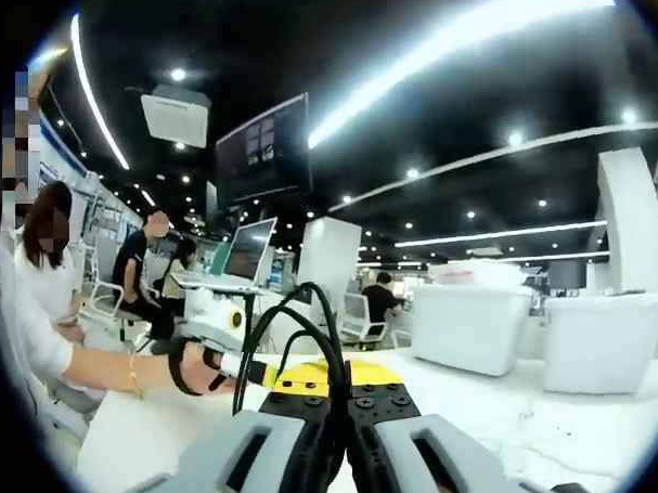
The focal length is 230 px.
(1) Find the depth of the surface at [253, 269].
A: 114.9 cm
B: 74.8 cm
C: 176.3 cm
D: 48.8 cm
Solution: B
(2) what is distance between the surface at [298, 141] and the surface at [335, 139]
A: 263.6 cm
B: 539.5 cm
C: 128.8 cm
D: 1104.2 cm
Solution: A
(3) Give the 3D distance separating the surface at [389, 393] and the surface at [476, 400].
A: 23.9 cm
B: 5.3 cm
C: 11.3 cm
D: 50.5 cm
Solution: D
(4) distance camera the surface at [476, 400]
A: 20.6 cm
B: 34.7 cm
Solution: B
(5) How do the surface at [298, 141] and the surface at [389, 393] compare, which is closer to the camera?
A: the surface at [298, 141]
B: the surface at [389, 393]
Solution: B
